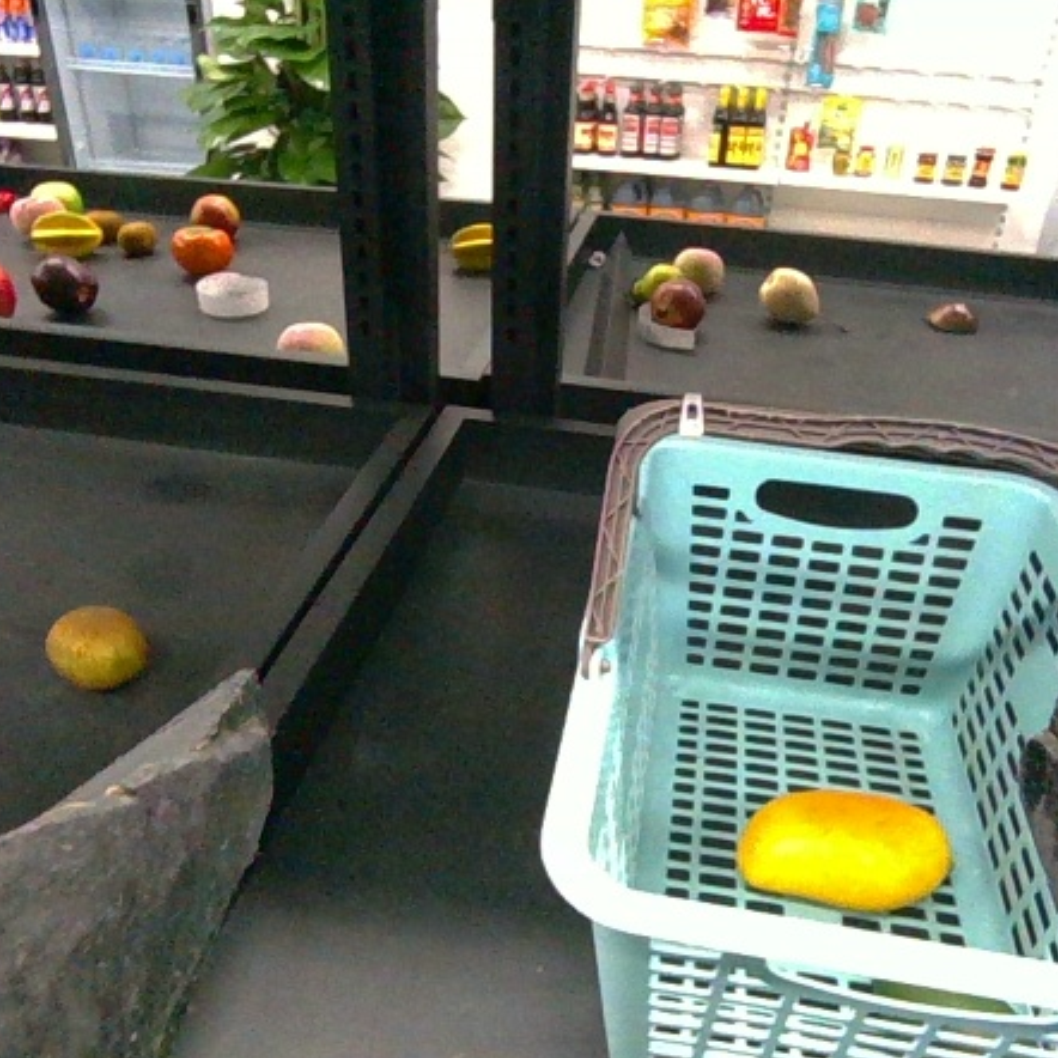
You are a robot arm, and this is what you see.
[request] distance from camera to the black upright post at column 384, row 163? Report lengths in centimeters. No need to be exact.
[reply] 87 centimeters
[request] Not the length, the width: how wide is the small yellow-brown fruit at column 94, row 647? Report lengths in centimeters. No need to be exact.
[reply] 7 centimeters
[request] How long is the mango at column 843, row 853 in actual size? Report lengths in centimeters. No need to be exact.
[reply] 12 centimeters
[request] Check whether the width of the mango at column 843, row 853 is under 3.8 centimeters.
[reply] no
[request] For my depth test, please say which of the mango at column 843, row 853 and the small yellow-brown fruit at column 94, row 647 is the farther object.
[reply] the small yellow-brown fruit
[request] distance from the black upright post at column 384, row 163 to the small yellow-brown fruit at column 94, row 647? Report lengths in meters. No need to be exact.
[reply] 0.48 meters
